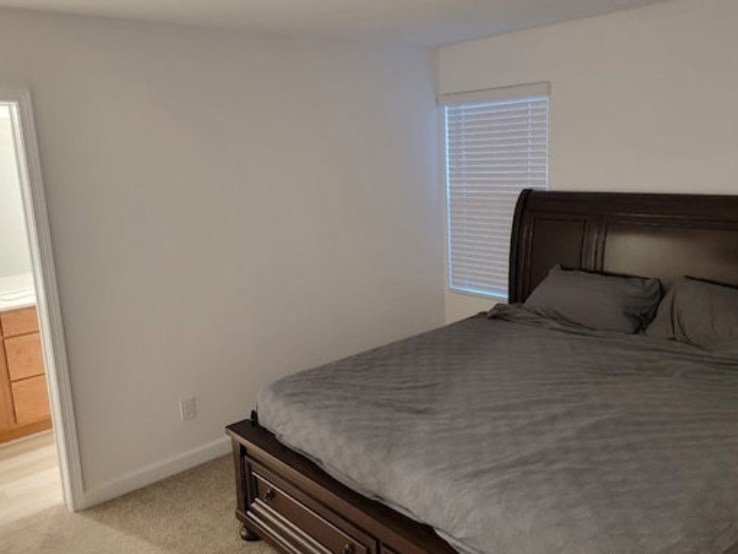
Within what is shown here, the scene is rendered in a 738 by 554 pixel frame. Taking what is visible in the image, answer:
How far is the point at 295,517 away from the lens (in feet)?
7.94

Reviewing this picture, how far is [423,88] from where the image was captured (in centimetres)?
418

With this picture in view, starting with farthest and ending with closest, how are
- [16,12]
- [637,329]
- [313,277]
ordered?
[313,277] → [637,329] → [16,12]

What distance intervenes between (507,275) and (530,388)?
5.48 feet

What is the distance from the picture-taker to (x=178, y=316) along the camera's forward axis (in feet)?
10.6

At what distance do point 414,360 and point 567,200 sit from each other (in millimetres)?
1441

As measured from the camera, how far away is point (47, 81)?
8.87 feet

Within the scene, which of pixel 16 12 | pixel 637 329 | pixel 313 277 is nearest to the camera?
pixel 16 12

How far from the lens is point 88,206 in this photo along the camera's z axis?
9.48 feet

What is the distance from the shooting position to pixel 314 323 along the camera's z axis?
12.6 feet

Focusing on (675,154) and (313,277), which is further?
(313,277)

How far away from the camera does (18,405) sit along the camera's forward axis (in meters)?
3.82

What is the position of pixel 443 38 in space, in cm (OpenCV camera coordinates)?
(47, -150, 377)

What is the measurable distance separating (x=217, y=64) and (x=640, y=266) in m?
2.50

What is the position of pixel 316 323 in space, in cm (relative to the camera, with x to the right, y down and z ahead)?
(-33, 29, 383)

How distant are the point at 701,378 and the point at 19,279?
413cm

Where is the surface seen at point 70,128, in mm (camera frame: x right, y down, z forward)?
(-1375, -687, 2790)

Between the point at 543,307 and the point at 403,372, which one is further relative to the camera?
the point at 543,307

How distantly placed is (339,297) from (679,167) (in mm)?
2095

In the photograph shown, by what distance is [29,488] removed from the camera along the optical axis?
10.9ft

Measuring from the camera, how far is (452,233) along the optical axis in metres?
4.42

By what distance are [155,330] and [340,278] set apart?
121 centimetres

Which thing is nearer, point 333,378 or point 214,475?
point 333,378
